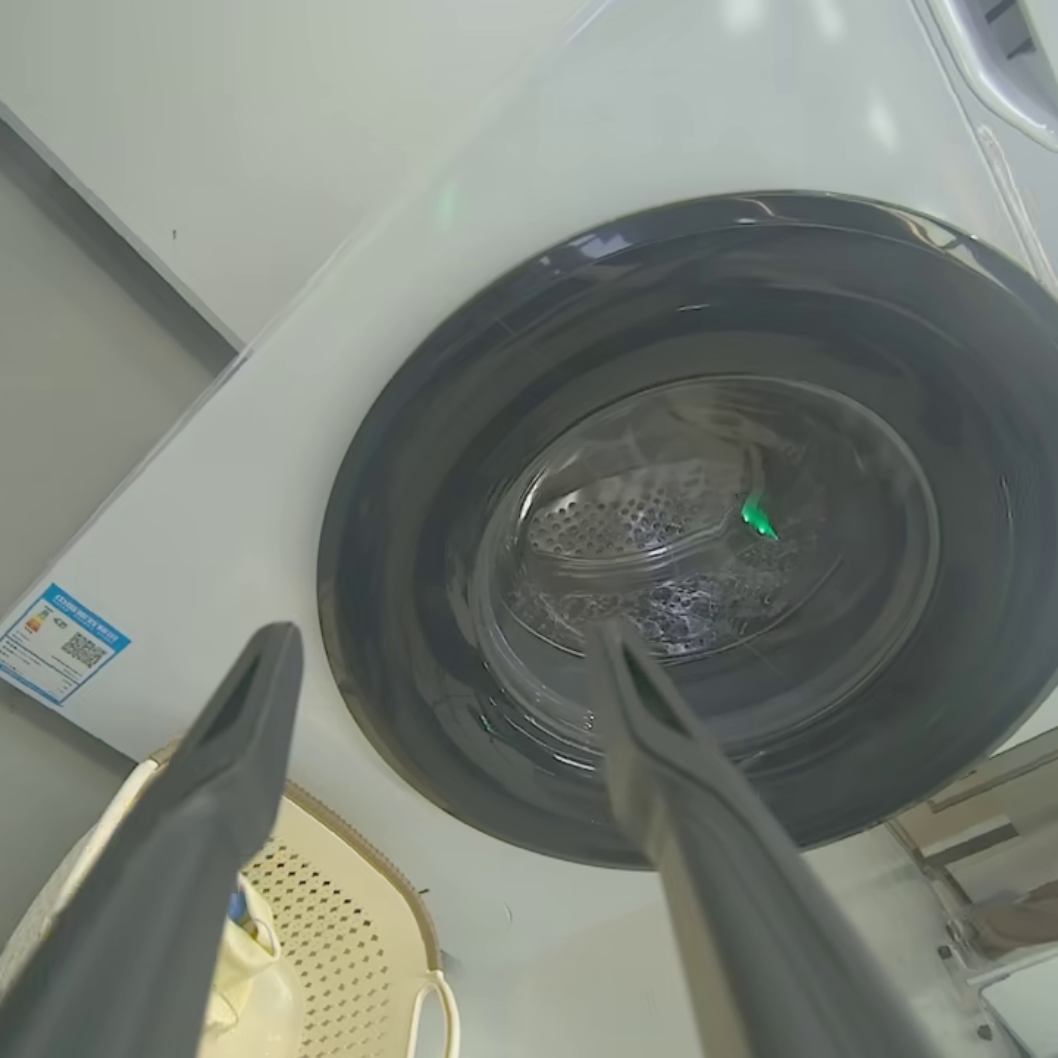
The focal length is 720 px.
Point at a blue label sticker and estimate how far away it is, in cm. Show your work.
Pixel: (58, 644)
Edges: (22, 616), (88, 678)
Size in the image = √((88 − 22)² + (678 − 616)²) = 91 px
True size ≈ 6.4 cm
Depth = focal length × true size / size in the image = 720 × 6.4 / 91 = 50.6 cm
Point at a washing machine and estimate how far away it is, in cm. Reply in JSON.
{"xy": [803, 369], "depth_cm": 38.3}
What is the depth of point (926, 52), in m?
0.32
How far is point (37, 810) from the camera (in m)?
0.54
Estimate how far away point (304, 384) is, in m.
0.41
